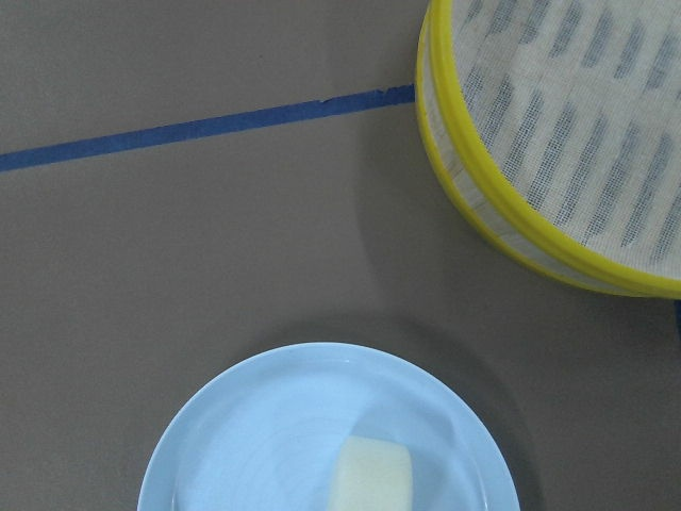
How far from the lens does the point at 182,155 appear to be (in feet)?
0.865

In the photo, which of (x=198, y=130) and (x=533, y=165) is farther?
(x=198, y=130)

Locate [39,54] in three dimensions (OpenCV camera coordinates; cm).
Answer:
(-16.5, -11.2, 27.0)

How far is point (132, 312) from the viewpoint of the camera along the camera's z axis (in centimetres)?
26.2

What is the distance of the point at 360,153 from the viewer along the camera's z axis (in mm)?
259

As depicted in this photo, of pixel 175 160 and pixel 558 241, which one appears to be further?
pixel 175 160

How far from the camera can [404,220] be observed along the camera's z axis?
0.841 ft

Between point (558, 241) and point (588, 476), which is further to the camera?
point (588, 476)

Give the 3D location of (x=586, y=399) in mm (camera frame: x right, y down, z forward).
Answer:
(123, 71, 248)

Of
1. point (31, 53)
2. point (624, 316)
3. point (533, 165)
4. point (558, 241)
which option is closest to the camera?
point (558, 241)

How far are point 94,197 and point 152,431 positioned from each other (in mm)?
128

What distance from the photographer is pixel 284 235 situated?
0.850 feet

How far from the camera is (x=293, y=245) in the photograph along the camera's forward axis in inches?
10.18

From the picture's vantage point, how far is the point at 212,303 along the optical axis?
0.851 ft

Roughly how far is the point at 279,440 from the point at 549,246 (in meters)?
0.158

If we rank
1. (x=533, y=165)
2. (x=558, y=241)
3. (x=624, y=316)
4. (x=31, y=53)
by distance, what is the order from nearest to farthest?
(x=558, y=241) → (x=533, y=165) → (x=624, y=316) → (x=31, y=53)

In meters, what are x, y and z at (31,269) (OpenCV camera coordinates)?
(-0.166, 0.006, 0.265)

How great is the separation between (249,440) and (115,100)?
0.193 meters

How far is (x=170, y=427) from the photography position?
23.5 cm

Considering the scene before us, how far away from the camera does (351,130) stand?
0.260 metres

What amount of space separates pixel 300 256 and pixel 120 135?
4.61 inches

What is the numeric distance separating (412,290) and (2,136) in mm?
237

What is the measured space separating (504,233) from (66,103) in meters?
0.239
